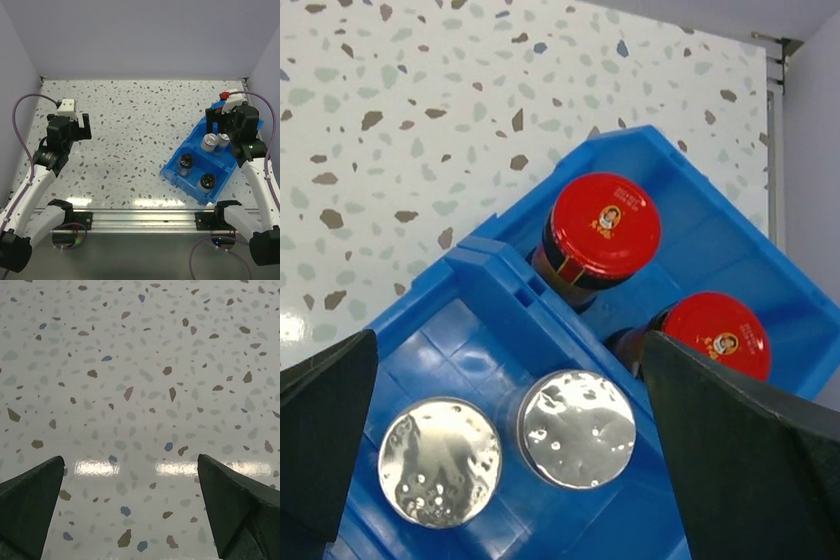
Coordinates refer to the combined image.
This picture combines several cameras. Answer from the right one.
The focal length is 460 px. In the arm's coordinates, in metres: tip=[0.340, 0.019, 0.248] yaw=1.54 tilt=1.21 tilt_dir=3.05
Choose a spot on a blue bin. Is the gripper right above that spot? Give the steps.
Blue bin: pixel (493, 274)
Where the gripper would land: (473, 401)
Error right in the image ≈ 0.005 m
Error up in the image ≈ 0.066 m
Image right, in the arm's axes = (cos(yaw), sin(yaw)) = (cos(1.54), sin(1.54)) = (0.031, 1.000)
Image up, in the arm's axes = (-sin(yaw), cos(yaw)) = (-1.000, 0.031)
Move = error right × image right + error up × image up = 0.005 × (0.031, 1.000) + 0.066 × (-1.000, 0.031) = (-0.066, 0.007) m
New position = tip + move = (0.340, 0.019) + (-0.066, 0.007) = (0.274, 0.026) m
Length of the move = √((-0.066)² + 0.007²) = 0.066 m
Lined up (within 0.02 m)? 0.066 ≥ 0.02, so no
